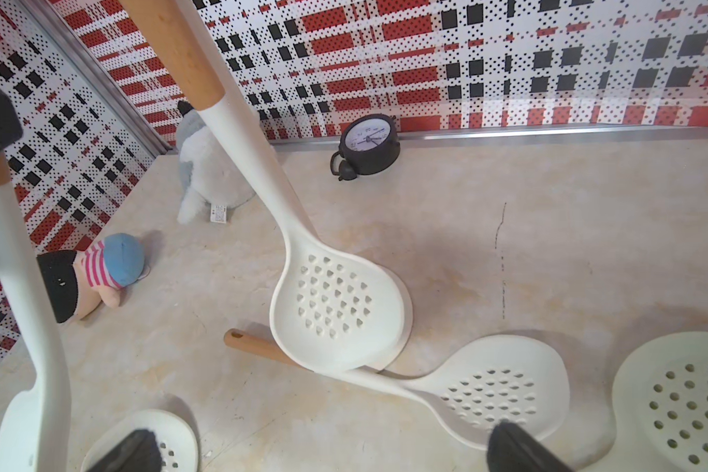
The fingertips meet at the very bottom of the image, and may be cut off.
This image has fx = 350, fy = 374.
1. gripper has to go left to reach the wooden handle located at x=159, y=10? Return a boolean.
True
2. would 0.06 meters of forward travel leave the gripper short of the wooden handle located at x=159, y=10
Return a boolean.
True
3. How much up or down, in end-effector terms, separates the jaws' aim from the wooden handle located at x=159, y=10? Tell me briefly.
Shift 0.108 meters up to line up.
